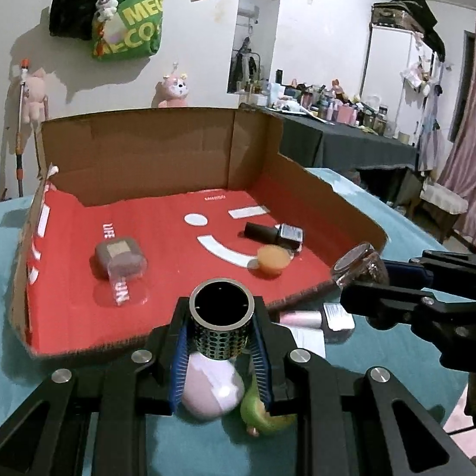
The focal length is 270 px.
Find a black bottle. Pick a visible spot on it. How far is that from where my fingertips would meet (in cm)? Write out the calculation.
Where the fingertips would meet: pixel (218, 307), depth ≈ 13.1 cm
Black bottle: pixel (273, 232), depth ≈ 33.0 cm
Forward = object depth - fingertip depth = 33.0 - 13.1 = 19.9 cm
Right of the fingertips ≈ 6.8 cm
Down from the fingertips ≈ -4.1 cm
Distance = √(forward² + right² + down²) = √(19.9² + 6.8² + (-4.1)²) = 21.4 cm
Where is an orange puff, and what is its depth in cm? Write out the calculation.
Pixel: (273, 259)
Edges: (257, 253), (287, 266)
Apparent size = √((287 - 257)² + (266 - 253)²) = 33 px
True size ≈ 3.6 cm
Depth = focal length · true size / apparent size = 270 · 3.6 / 33 = 29.5 cm
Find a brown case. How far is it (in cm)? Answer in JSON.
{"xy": [120, 257], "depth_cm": 25.4}
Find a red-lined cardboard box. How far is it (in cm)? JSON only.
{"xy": [144, 164], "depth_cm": 36.8}
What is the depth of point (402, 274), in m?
0.140
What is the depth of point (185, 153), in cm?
38.6
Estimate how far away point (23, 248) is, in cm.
18.1
